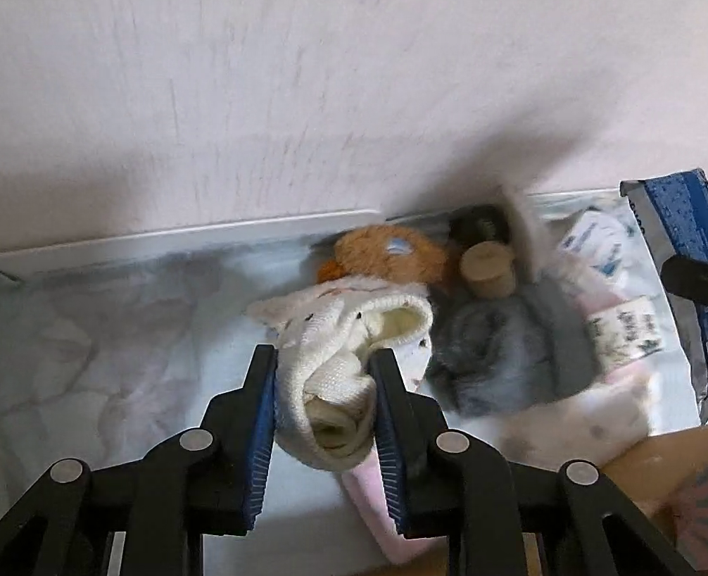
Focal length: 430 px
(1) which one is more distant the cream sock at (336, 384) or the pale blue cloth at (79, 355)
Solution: the pale blue cloth
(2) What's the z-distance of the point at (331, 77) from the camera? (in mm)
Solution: around 148 millimetres
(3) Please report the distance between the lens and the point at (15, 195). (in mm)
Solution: around 138 millimetres
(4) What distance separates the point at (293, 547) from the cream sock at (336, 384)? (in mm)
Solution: around 157 millimetres
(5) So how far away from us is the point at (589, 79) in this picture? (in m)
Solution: around 0.187 metres
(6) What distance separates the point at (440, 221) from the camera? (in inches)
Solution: around 11.1 inches
